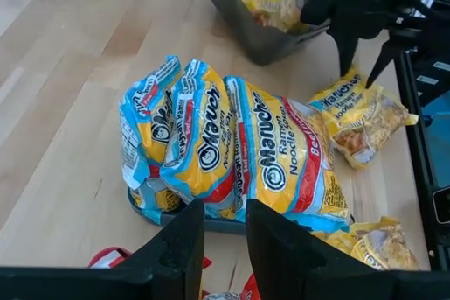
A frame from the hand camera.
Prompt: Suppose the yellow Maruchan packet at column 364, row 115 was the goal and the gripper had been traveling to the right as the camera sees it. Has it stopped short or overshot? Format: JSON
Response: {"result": "stopped short"}

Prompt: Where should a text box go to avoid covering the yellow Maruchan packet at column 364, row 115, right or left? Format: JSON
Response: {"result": "left"}

